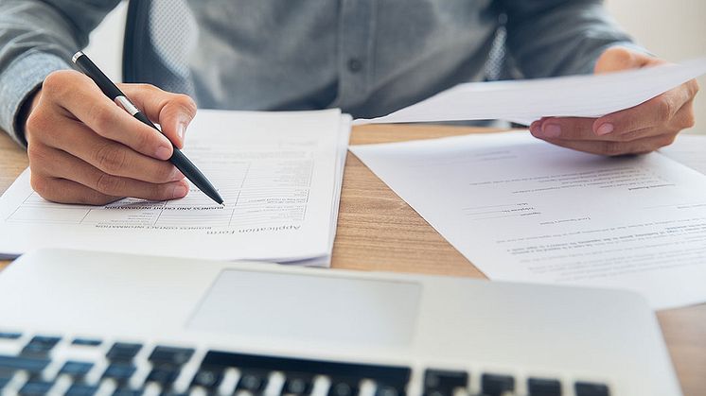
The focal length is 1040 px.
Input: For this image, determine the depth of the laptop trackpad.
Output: Somewhere near 49.7 cm.
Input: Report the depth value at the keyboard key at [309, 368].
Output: Somewhere near 45.4 cm.
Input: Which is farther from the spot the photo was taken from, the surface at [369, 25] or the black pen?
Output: The surface at [369, 25], it's more distant.
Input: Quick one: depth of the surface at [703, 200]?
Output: Somewhere near 63.2 cm.
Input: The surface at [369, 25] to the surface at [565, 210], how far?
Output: 34.1 cm or so.
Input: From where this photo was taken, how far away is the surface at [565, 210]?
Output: Roughly 61.5 cm from the viewpoint.
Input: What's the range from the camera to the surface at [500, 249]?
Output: The camera is 57.2 cm from the surface at [500, 249].
